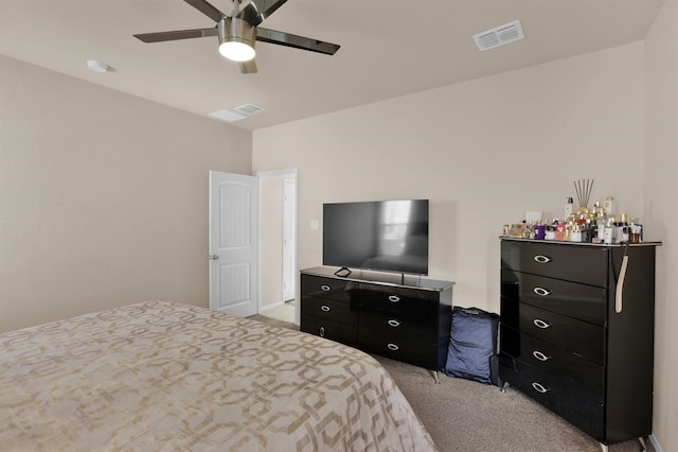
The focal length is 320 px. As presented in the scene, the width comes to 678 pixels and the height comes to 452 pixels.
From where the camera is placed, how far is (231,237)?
443 centimetres

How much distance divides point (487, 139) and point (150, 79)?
3.26m

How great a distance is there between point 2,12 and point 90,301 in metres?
2.47

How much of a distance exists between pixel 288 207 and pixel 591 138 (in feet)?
13.6

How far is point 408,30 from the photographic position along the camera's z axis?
2.26 metres

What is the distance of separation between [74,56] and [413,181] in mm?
3225

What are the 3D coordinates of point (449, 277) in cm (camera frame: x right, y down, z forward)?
(109, 51, 319)

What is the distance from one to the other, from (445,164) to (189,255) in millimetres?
3283

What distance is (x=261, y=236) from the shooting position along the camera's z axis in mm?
4891

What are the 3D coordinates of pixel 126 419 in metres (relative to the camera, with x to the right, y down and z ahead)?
(-0.71, 0.65, 1.08)

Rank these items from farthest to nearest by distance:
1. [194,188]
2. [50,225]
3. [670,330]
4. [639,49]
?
[194,188] → [50,225] → [639,49] → [670,330]

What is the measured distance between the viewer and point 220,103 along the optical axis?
146 inches

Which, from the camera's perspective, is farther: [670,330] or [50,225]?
[50,225]

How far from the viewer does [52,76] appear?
2975 mm

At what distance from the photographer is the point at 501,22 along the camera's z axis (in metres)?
2.18

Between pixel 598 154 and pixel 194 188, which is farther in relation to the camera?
pixel 194 188

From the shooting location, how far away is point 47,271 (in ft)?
9.75

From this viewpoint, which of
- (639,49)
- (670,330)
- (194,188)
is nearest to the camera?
(670,330)

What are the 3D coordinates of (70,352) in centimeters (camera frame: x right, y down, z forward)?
(-134, 63, 161)

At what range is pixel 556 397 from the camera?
7.22 ft

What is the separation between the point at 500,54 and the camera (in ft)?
8.45

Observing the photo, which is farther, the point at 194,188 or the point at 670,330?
the point at 194,188

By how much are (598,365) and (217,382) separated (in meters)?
2.17
